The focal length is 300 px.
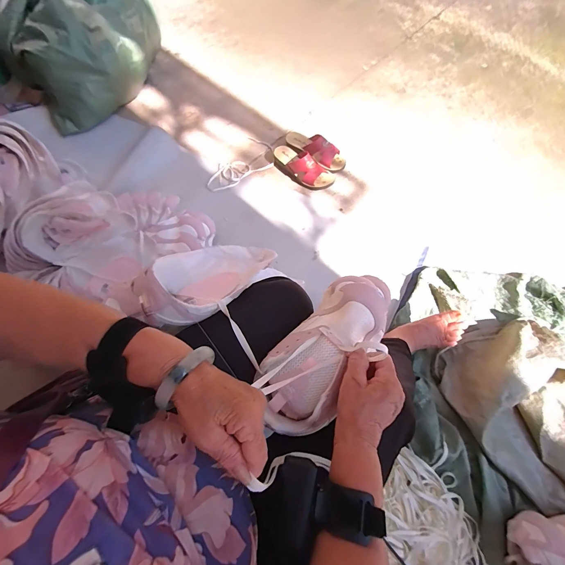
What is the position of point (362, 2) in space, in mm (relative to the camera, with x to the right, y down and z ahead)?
(400, -1398, 1492)

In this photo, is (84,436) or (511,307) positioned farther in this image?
(511,307)

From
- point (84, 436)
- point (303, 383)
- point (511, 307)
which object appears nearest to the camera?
point (84, 436)

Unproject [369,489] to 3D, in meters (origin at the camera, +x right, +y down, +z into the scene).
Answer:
(0.076, 0.181, 0.262)

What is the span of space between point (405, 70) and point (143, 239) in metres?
1.234

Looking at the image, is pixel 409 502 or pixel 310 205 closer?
pixel 409 502

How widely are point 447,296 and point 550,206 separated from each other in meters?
0.496

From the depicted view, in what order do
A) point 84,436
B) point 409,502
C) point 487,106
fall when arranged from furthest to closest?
point 487,106 > point 409,502 > point 84,436

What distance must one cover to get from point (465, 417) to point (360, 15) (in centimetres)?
173.6

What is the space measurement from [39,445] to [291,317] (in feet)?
0.942

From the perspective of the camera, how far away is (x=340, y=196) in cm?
96.5

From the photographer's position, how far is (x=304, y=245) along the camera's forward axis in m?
0.903

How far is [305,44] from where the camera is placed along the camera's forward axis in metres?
1.286

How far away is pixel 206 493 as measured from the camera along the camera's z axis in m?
0.289

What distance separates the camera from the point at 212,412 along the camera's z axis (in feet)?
0.805

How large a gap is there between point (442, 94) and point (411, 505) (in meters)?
1.340

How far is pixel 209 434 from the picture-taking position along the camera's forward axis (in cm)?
24.3

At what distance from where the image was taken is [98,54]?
3.009ft

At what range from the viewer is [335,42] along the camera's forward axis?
1301 mm

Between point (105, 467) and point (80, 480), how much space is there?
2.0cm

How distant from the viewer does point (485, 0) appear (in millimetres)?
1379

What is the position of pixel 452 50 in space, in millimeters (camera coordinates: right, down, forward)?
(705, -965, 1241)
